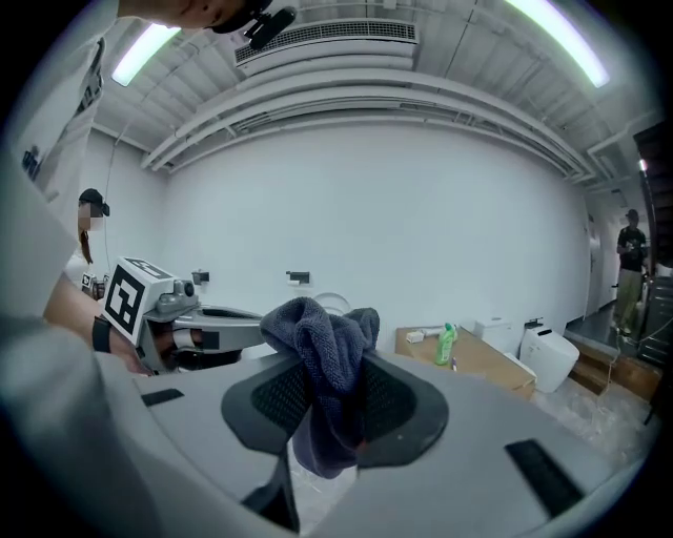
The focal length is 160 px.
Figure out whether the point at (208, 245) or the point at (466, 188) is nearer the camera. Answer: the point at (466, 188)
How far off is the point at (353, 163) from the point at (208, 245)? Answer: about 1.609 m
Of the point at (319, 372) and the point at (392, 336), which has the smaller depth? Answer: the point at (319, 372)
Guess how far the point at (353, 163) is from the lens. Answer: about 1.166 m
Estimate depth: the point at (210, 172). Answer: about 1.333 m
